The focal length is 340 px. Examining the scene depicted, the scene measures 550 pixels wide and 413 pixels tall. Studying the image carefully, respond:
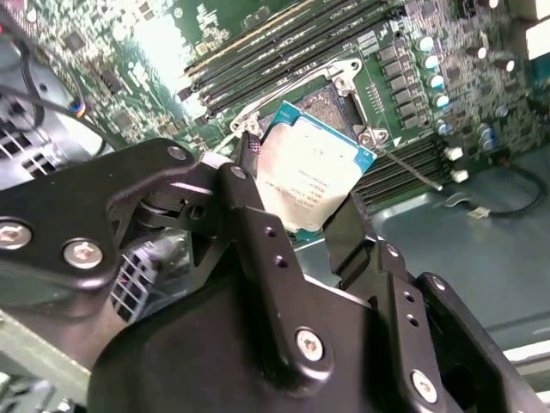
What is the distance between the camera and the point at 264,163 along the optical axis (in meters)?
0.144

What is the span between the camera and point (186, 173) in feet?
0.345

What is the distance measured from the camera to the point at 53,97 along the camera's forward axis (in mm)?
263

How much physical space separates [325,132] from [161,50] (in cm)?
15.2

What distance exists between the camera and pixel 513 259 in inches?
7.71

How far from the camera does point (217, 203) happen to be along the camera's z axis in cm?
10.9

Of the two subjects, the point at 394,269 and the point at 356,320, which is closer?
the point at 356,320

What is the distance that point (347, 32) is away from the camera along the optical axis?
0.718 feet

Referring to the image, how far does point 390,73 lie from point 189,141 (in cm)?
15.4

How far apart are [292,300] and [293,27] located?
19.8 centimetres

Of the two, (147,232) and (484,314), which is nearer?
(147,232)

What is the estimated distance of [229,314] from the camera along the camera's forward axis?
7.1 centimetres

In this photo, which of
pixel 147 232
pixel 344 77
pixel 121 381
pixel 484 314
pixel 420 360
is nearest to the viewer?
pixel 121 381

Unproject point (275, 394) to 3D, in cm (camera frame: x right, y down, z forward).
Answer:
(0.0, 3.4, 6.0)

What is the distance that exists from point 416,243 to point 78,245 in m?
0.231

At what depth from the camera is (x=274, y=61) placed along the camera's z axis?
22.9cm

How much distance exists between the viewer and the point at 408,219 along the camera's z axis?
0.888 feet

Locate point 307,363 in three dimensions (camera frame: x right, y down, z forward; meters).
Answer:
(0.006, 0.028, 0.060)

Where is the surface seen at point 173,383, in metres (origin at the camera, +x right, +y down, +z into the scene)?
(-0.016, 0.029, 0.054)

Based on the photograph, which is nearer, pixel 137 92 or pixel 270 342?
pixel 270 342

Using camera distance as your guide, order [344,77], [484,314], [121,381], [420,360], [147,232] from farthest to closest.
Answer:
[344,77], [484,314], [147,232], [420,360], [121,381]

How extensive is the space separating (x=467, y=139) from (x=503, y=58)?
0.190 ft

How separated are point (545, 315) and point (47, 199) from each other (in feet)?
0.661
